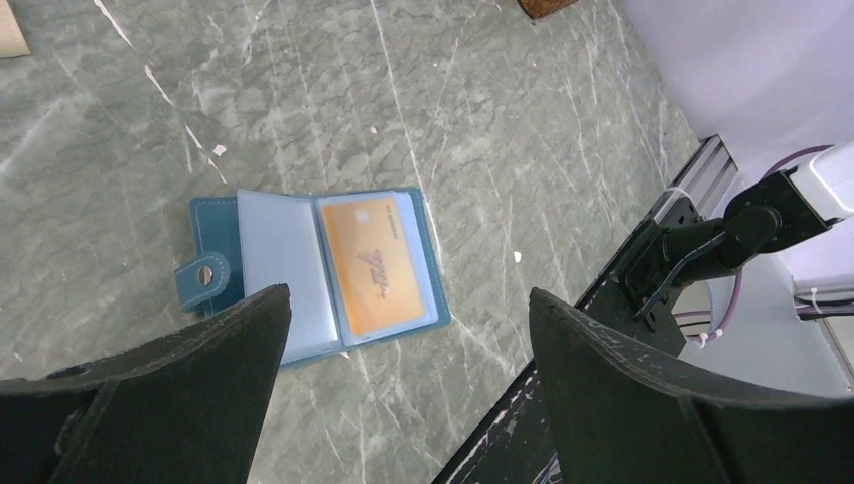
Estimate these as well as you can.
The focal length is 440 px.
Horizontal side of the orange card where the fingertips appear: right
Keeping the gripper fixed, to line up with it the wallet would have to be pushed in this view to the right.
